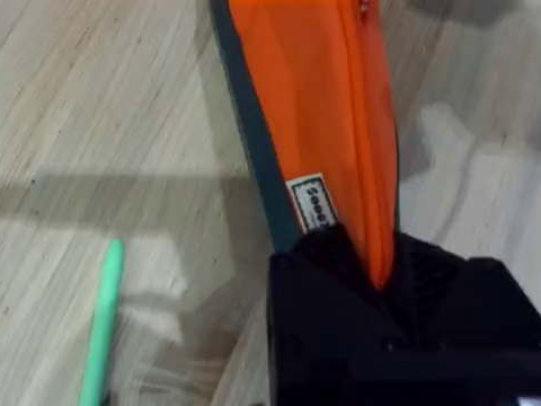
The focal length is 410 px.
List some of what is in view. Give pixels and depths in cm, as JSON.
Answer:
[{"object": "pen", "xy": [99, 332], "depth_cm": 21.0}, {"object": "bag", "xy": [328, 125], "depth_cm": 17.8}]

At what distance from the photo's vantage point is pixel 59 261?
0.697ft

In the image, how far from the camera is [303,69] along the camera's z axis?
0.186 metres

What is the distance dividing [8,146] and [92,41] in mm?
73

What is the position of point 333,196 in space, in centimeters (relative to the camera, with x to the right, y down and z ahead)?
(2.7, -0.3, 17.8)

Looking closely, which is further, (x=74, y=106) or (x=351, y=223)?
(x=74, y=106)

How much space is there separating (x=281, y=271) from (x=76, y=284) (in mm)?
123

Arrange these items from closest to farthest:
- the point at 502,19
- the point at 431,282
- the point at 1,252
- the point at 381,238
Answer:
1. the point at 431,282
2. the point at 381,238
3. the point at 1,252
4. the point at 502,19

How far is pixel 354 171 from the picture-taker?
0.558 feet

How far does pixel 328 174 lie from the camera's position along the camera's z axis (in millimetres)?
179

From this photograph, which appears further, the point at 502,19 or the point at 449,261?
the point at 502,19

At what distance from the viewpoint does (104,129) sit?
0.736 ft

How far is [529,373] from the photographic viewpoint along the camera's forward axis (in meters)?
0.095

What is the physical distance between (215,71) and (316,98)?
3.45 inches

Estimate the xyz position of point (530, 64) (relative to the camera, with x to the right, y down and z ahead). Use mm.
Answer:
(192, -102, 309)

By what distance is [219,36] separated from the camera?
0.246 m

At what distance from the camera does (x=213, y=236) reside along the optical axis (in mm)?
235
